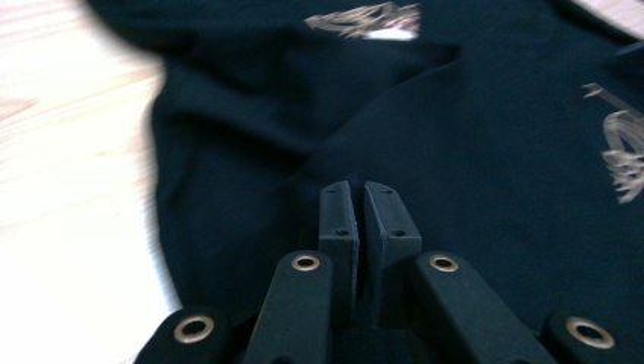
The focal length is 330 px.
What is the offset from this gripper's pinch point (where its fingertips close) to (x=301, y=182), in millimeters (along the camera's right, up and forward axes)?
(-20, 7, 47)

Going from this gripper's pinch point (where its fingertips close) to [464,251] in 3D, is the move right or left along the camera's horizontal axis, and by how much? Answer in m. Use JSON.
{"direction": "right", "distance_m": 0.061}

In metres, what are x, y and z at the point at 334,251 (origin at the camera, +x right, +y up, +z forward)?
(0.003, -0.016, 0.078)

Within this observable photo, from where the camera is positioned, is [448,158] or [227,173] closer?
[227,173]

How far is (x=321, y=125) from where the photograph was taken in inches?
7.18

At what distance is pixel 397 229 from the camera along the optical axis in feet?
0.26

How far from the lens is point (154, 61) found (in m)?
0.21

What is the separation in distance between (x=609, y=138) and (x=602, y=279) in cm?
12.2

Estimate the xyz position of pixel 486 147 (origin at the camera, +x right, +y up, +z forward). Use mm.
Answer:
(104, 22, 207)

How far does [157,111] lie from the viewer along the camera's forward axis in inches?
7.05

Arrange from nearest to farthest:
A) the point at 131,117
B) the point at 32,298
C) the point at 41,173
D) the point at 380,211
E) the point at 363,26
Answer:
the point at 380,211 → the point at 32,298 → the point at 41,173 → the point at 131,117 → the point at 363,26

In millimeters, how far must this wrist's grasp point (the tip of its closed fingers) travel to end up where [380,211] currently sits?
26

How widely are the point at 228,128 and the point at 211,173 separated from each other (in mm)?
27

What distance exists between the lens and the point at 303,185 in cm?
16.0

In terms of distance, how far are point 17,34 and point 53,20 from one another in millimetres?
23

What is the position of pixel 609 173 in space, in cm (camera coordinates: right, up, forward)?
(18.8, 0.6, 21.3)

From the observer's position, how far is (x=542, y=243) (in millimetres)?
175

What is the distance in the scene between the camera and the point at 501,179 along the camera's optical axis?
0.20m

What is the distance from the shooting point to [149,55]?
0.21 m

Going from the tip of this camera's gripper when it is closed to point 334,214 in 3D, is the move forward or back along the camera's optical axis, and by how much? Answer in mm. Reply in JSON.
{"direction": "back", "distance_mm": 25}

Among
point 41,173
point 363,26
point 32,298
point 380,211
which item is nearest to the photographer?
point 380,211

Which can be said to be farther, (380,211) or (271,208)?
(271,208)

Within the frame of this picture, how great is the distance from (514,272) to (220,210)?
5.72 inches

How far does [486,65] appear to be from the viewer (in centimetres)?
25.6

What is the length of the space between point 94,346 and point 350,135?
140mm

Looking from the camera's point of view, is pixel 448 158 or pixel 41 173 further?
pixel 448 158

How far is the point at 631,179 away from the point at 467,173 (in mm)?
117
